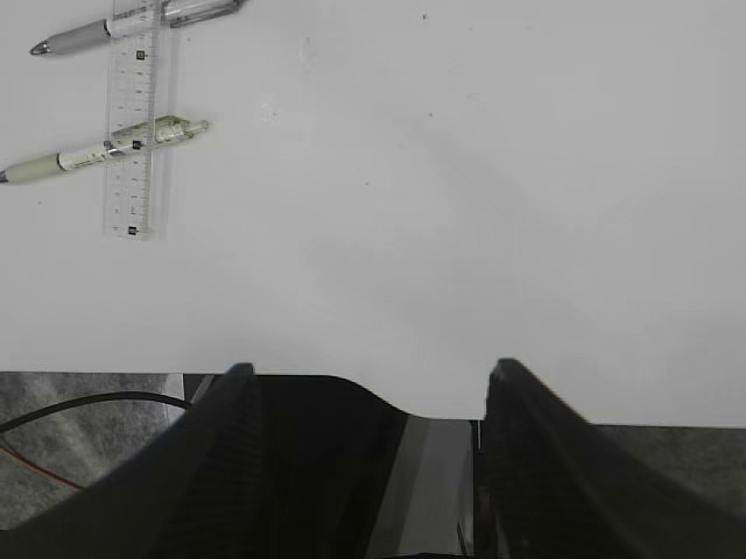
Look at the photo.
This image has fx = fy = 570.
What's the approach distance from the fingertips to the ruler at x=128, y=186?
0.230 m.

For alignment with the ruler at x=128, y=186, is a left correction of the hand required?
Yes.

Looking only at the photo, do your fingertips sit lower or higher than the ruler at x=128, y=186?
Lower.

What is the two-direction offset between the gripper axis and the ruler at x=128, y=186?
Left by 0.137 m, down by 0.029 m.

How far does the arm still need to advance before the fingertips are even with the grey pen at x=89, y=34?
0.262 m.

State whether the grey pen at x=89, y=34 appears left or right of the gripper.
Left.

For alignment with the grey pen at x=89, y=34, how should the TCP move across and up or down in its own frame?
Left by 0.157 m, up by 0.053 m.

